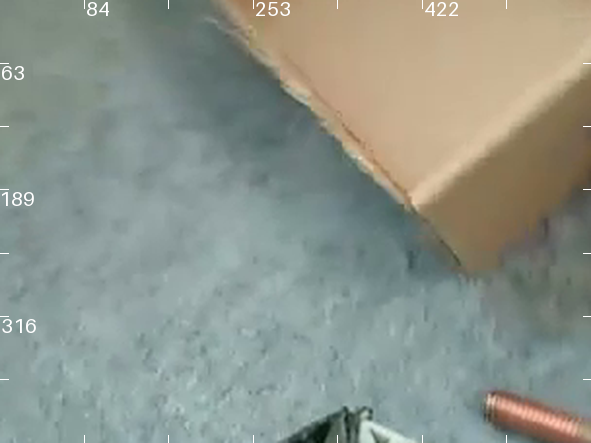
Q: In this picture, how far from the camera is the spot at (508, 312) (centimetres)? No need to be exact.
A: 23 centimeters
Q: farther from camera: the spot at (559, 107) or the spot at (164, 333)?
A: the spot at (164, 333)
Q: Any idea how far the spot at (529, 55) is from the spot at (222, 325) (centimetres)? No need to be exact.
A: 12 centimeters
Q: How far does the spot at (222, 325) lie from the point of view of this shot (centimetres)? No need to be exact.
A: 27 centimeters
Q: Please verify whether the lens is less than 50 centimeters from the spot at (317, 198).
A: yes
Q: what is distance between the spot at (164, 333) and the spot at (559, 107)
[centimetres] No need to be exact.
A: 14 centimeters
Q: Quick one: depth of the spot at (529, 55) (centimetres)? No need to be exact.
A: 26 centimeters
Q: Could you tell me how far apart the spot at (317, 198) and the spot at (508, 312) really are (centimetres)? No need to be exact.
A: 7 centimeters
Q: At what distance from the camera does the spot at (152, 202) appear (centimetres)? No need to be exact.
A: 30 centimeters
